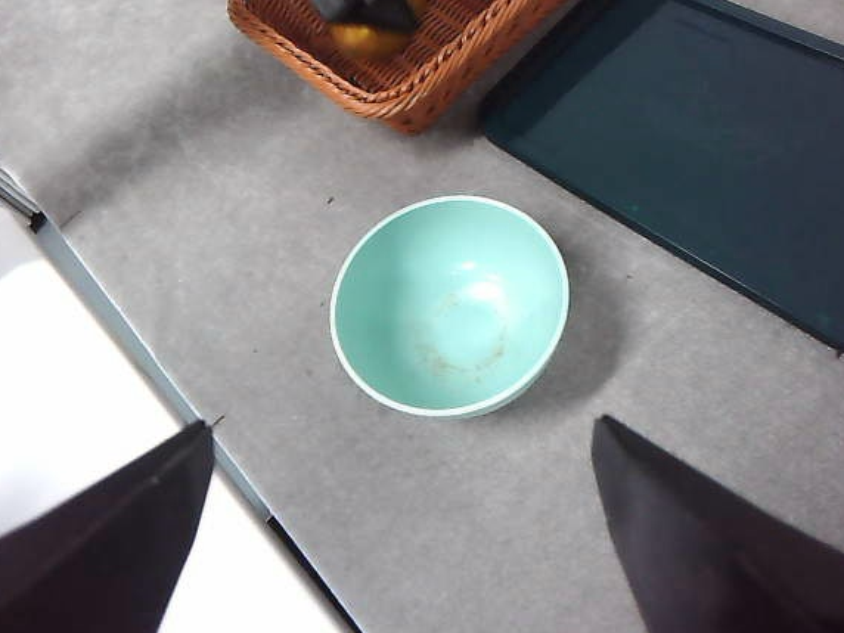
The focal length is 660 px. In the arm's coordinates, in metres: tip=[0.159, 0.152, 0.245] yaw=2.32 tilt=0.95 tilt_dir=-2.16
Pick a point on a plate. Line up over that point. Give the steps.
Plate: at (686, 121)
Going straight down, the gripper lands at: (548, 587)
Error right in the picture ~ 0.108 m
Error up in the picture ~ 0.248 m
Picture right, in the arm's axes = (cos(yaw), sin(yaw)) = (cos(2.32), sin(2.32)) = (-0.681, 0.732)
Picture up, in the arm's axes = (-sin(yaw), cos(yaw)) = (-0.732, -0.681)
Move = error right * picture right + error up * picture up = 0.108 * (-0.681, 0.732) + 0.248 * (-0.732, -0.681) = (-0.255, -0.090) m
Target = tip + move = (0.159, 0.152) + (-0.255, -0.090) = (-0.096, 0.062) m
Length of the move = sqrt((-0.255)**2 + (-0.090)**2) = 0.270 m
Already lined up (within 0.02 m)? 0.270 >= 0.02, so no
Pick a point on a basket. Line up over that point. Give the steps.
Basket: at (436, 61)
Going straight down, the gripper lands at: (548, 587)
Error right in the picture ~ -0.028 m
Error up in the picture ~ 0.274 m
Picture right, in the arm's axes = (cos(yaw), sin(yaw)) = (cos(2.32), sin(2.32)) = (-0.681, 0.732)
Picture up, in the arm's axes = (-sin(yaw), cos(yaw)) = (-0.732, -0.681)
Move = error right * picture right + error up * picture up = -0.028 * (-0.681, 0.732) + 0.274 * (-0.732, -0.681) = (-0.182, -0.207) m
Target = tip + move = (0.159, 0.152) + (-0.182, -0.207) = (-0.023, -0.055) m
Length of the move = sqrt((-0.182)**2 + (-0.207)**2) = 0.276 m
Already lined up (within 0.02 m)? 0.276 >= 0.02, so no
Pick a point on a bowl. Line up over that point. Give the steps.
Bowl: at (450, 304)
Going straight down, the gripper lands at: (548, 587)
Error right in the picture ~ -0.039 m
Error up in the picture ~ 0.149 m
Picture right, in the arm's axes = (cos(yaw), sin(yaw)) = (cos(2.32), sin(2.32)) = (-0.681, 0.732)
Picture up, in the arm's axes = (-sin(yaw), cos(yaw)) = (-0.732, -0.681)
Move = error right * picture right + error up * picture up = -0.039 * (-0.681, 0.732) + 0.149 * (-0.732, -0.681) = (-0.083, -0.130) m
Target = tip + move = (0.159, 0.152) + (-0.083, -0.130) = (0.076, 0.022) m
Length of the move = sqrt((-0.083)**2 + (-0.130)**2) = 0.154 m
Already lined up (within 0.02 m)? 0.154 >= 0.02, so no
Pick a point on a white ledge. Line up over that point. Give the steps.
White ledge: at (53, 416)
Going straight down, the gripper lands at: (548, 587)
Error right in the picture ~ -0.299 m
Error up in the picture ~ 0.105 m
Picture right, in the arm's axes = (cos(yaw), sin(yaw)) = (cos(2.32), sin(2.32)) = (-0.681, 0.732)
Picture up, in the arm's axes = (-sin(yaw), cos(yaw)) = (-0.732, -0.681)
Move = error right * picture right + error up * picture up = -0.299 * (-0.681, 0.732) + 0.105 * (-0.732, -0.681) = (0.127, -0.290) m
Target = tip + move = (0.159, 0.152) + (0.127, -0.290) = (0.286, -0.138) m
Length of the move = sqrt(0.127**2 + (-0.290)**2) = 0.317 m
Already lined up (within 0.02 m)? 0.317 >= 0.02, so no
